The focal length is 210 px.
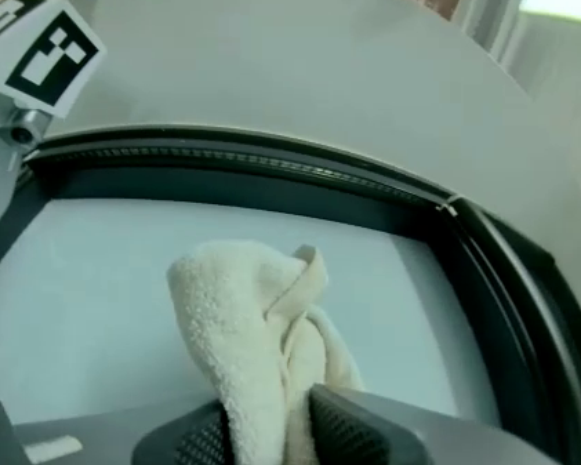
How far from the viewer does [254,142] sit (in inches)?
12.73

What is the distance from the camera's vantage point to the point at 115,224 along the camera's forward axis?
0.248 metres

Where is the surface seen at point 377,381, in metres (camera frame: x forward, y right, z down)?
(0.171, 0.093, 0.150)

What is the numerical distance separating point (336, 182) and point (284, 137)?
0.115 metres

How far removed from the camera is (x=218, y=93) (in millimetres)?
304

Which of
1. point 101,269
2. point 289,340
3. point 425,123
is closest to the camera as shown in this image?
point 289,340

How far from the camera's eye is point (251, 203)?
13.00 inches

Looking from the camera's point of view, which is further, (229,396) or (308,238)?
(308,238)

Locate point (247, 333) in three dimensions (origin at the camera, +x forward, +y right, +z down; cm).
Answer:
(8.3, -1.9, 4.4)

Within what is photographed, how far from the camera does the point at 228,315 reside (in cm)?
8.4

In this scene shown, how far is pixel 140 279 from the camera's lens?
19.5 centimetres

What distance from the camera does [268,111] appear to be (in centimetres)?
33.0

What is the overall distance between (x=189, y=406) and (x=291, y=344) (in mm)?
58

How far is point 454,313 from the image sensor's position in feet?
0.892

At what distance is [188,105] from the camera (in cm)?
30.9

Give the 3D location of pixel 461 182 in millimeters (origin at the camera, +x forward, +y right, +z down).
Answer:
(416, 394, -132)

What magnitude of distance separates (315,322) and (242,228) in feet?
0.698

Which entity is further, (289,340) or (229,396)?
(289,340)

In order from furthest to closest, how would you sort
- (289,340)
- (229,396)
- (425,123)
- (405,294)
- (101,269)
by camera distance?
(425,123) → (405,294) → (101,269) → (289,340) → (229,396)

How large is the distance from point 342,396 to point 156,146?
1.102 ft

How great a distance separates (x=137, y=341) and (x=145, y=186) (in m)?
0.239

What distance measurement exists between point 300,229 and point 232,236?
105 millimetres

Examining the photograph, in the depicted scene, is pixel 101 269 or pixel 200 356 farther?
pixel 101 269
